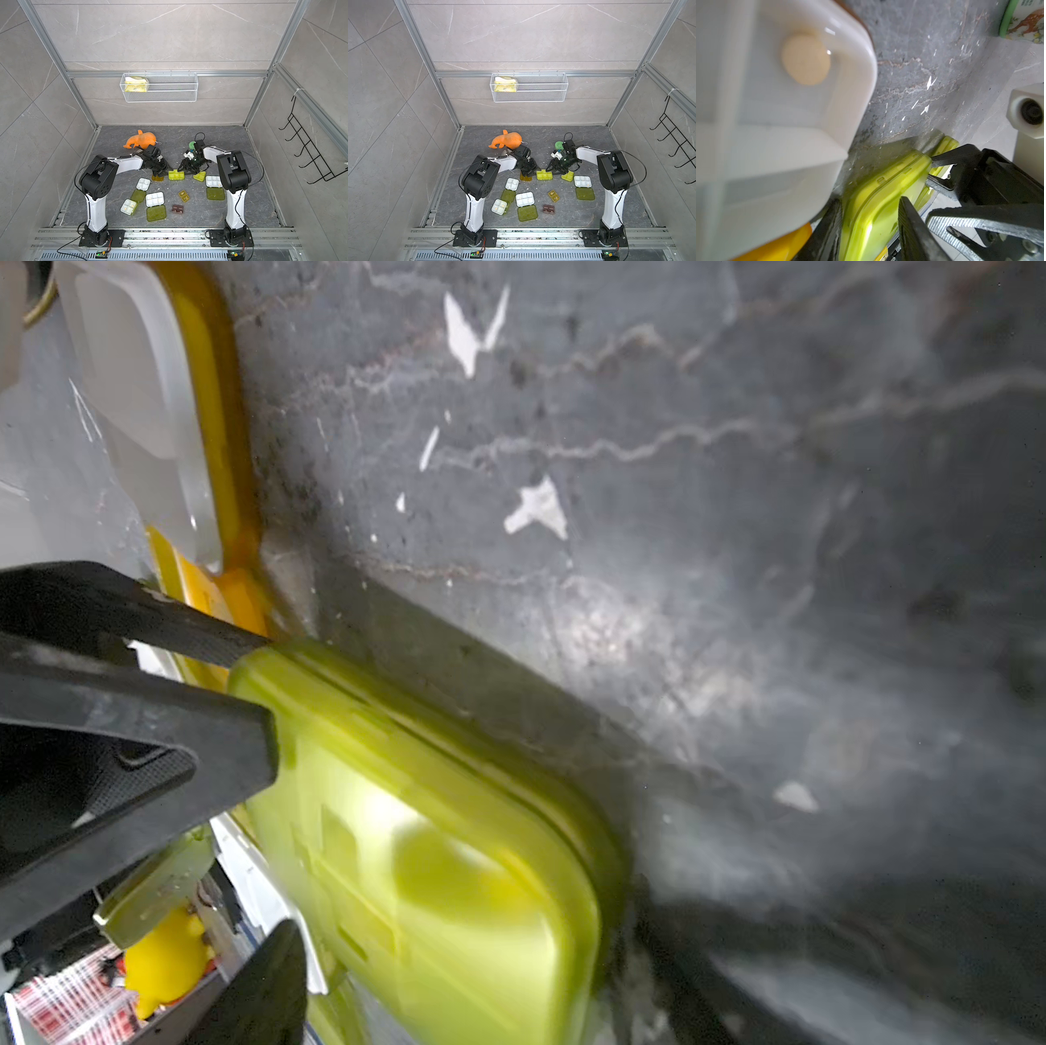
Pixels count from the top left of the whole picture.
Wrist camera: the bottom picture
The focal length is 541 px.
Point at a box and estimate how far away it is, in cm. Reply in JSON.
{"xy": [432, 862], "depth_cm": 9.4}
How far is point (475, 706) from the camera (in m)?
0.108
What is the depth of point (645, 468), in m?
0.065
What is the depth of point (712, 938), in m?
0.084
